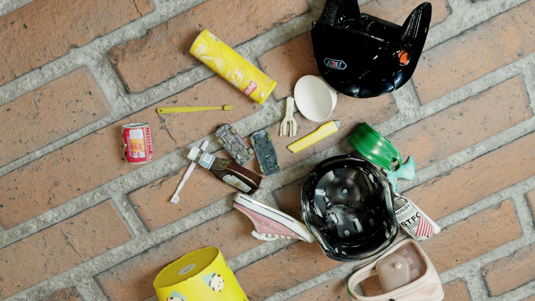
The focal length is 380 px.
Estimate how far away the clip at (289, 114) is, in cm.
96.5
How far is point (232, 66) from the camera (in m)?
0.886
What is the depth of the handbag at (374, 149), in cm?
96.5
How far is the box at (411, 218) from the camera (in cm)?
104.3
